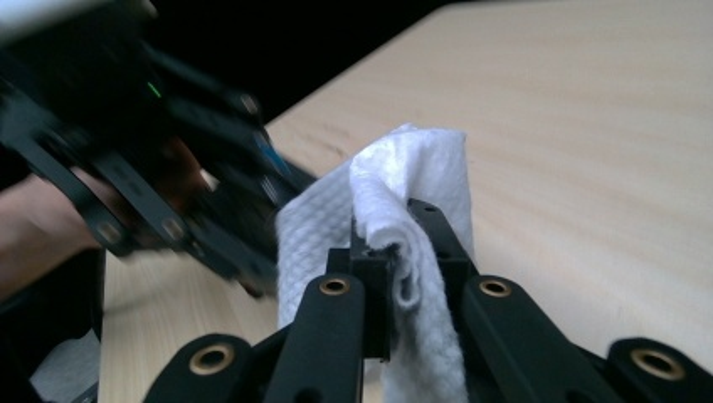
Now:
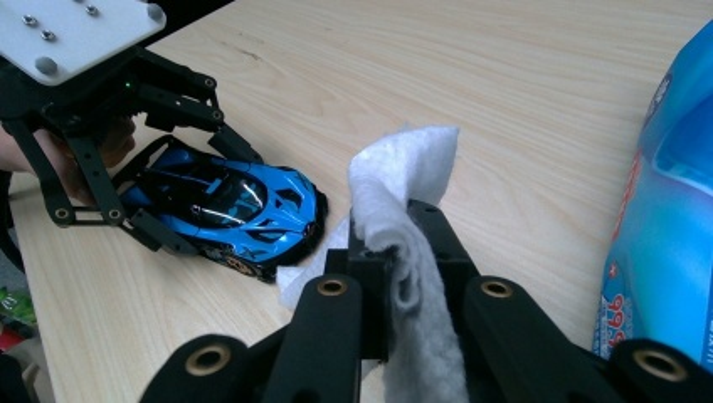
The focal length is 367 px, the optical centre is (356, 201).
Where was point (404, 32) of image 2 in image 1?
[514, 111]
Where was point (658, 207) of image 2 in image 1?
out of view
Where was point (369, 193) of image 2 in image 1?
moved
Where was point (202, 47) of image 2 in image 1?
[288, 144]
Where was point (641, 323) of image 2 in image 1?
out of view
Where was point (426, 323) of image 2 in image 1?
moved
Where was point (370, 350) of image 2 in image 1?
on the gripper
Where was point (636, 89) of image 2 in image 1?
out of view
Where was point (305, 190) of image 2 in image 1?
hidden
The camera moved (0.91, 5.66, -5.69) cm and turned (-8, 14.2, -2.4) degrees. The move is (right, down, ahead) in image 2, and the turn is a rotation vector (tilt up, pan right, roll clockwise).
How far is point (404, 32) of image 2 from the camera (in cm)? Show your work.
Match in image 1: (514, 111)
Lens distortion: small
With the camera's turn undone = (514, 111) rotated by (8, -14.2, 2.4) degrees = (423, 68)
Parallax in y = 68 - 32 = 36 px
Pixels from centre = 68 - 201 = -133 px
Depth = (focal length * move down - pixels from centre * move ahead) / parallax = (367 * 5.66 - (-133) * (-5.69)) / 36 = (2077.22 - 756.77) / 36 = 1320.45 / 36 = 36.7 cm
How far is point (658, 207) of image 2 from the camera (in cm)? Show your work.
Match in image 1: out of view, so can't triangulate
Estimated depth ≈ 12.9 cm
